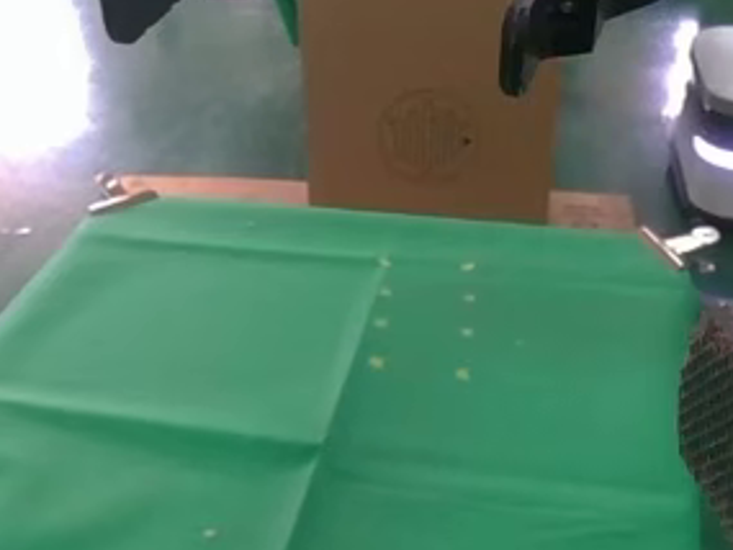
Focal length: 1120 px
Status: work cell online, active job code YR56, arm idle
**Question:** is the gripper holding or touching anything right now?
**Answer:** No, it doesn't appear to be holding or touching anything.

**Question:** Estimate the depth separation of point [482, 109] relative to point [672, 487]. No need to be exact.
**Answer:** 0.9 metres

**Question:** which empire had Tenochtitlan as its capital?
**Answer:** The Aztec Empire

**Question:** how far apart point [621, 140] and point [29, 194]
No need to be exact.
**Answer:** 1.4 metres

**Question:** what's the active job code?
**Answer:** The active job code is YR56.

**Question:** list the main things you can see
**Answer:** green cloth, metal clips, brown cardboard, small pale marks

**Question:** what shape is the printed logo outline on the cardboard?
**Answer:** The printed logo has a round outline.

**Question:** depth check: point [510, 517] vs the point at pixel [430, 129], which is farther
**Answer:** the point at pixel [430, 129]

